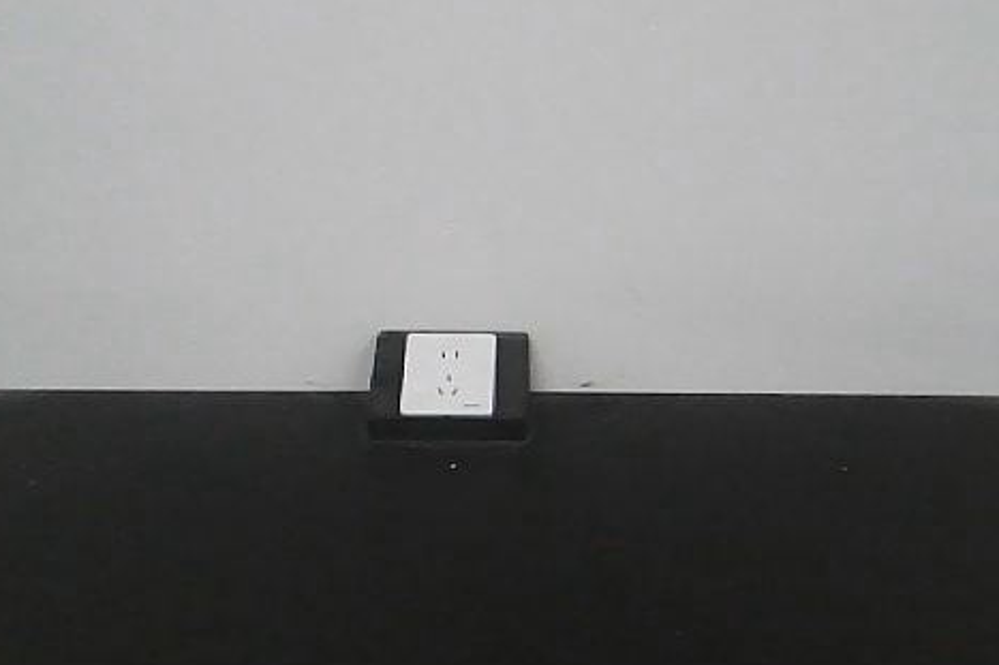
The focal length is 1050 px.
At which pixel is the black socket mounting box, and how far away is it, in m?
(424, 385), 0.970 m
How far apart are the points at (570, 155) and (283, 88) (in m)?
0.26
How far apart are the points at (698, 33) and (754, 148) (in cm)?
11.5
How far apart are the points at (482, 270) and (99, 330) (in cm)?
38.4
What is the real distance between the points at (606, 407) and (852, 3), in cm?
43.1
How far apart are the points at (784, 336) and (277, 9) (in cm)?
55.3
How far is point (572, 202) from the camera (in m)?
0.97
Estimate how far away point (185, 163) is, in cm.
95.3
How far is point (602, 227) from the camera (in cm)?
98.1
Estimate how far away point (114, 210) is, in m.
0.98
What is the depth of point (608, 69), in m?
0.92
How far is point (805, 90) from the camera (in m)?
0.92
